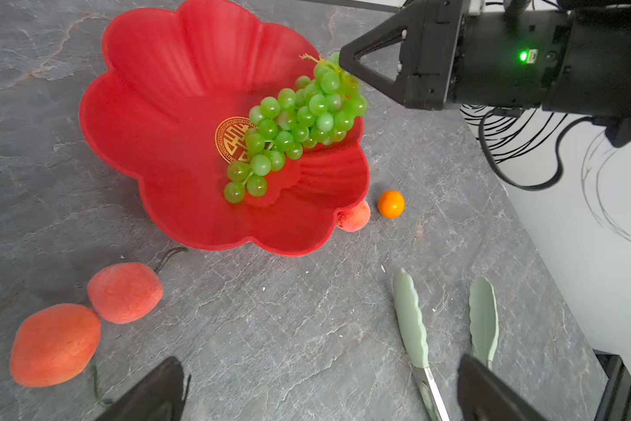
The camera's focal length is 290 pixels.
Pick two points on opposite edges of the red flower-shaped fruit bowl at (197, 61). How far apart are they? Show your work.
Actual span ≈ 24.7 cm
Opposite edges: (129, 11), (325, 241)
Apparent span = √((325 - 129)² + (241 - 11)²) = 302 px
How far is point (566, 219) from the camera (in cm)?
52.3
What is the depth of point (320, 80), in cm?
27.8
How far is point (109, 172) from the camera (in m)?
0.24
